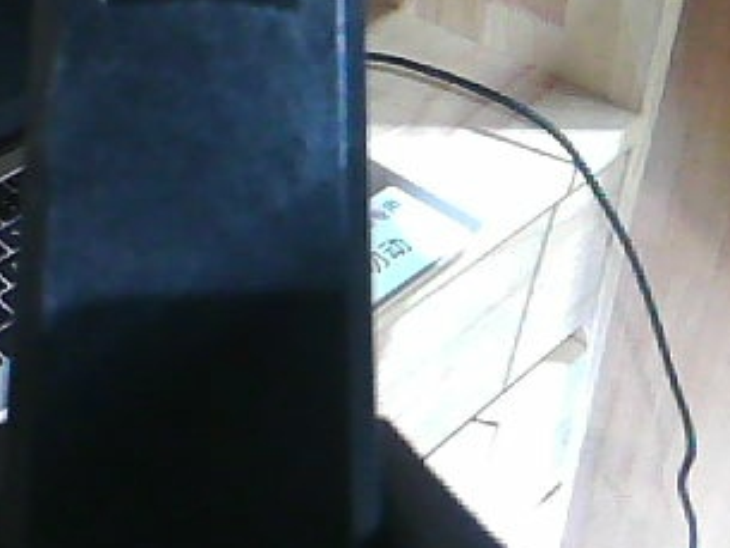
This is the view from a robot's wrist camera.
Tell me: the point at (49,17) or the point at (434,161), which is nearer the camera?
=> the point at (49,17)
Please report the distance between the lens and the point at (307,470). Roughly is fine.
=> 87 mm
Let me know the depth of the stapler at (199,163). Roughly is fine.
=> 90 mm
What is the depth value of the point at (286,156)? Roughly is fine.
=> 92 mm
I want to know how far the point at (549,494) is from the camera. Roughly is fine.
=> 888 mm
2000 mm: is the point at (568,209) farther than that from the camera? (Y/N)
=> N
